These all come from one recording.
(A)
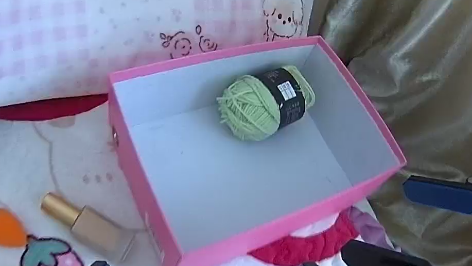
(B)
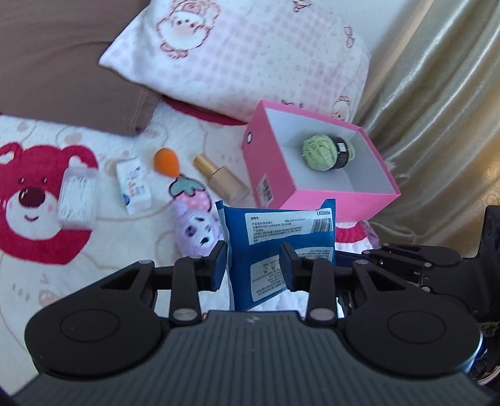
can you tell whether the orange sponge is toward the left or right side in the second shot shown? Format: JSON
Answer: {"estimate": "left"}
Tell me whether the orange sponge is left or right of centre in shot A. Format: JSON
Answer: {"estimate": "left"}
